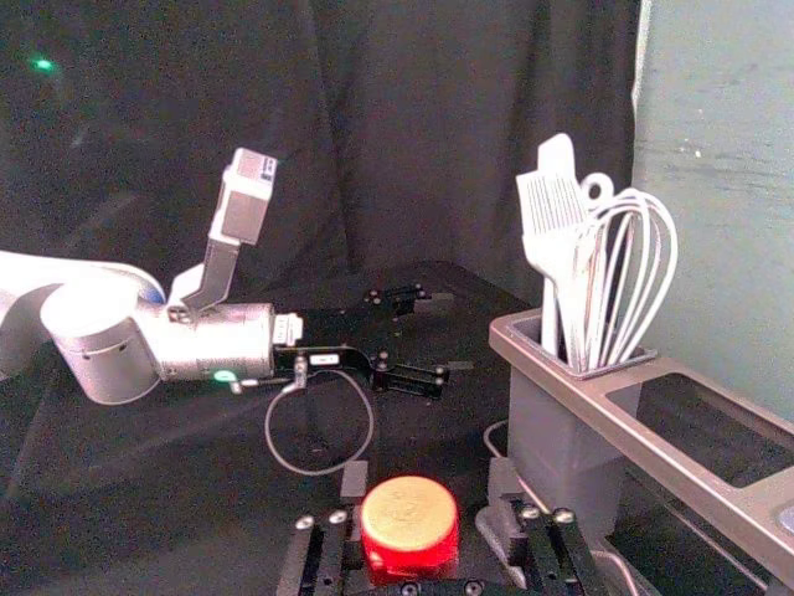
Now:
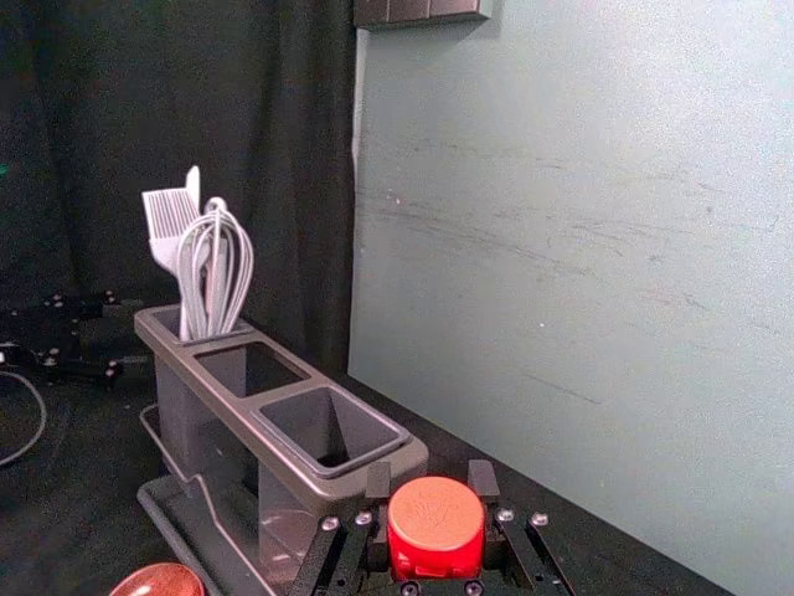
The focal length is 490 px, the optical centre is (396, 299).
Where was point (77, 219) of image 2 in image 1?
[351, 201]
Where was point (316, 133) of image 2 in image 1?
[589, 81]
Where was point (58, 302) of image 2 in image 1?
[376, 298]
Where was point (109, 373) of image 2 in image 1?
[439, 381]
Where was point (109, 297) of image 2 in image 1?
[419, 291]
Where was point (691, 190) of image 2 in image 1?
out of view
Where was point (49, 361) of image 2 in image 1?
[381, 367]
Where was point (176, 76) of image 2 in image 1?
[442, 39]
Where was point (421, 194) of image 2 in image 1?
[737, 141]
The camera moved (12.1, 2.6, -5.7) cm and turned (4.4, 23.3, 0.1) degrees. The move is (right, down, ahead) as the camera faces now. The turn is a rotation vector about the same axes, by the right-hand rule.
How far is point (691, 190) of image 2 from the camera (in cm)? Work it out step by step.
In image 1: out of view, so can't triangulate
Depth by eye ≈ 59.0 cm
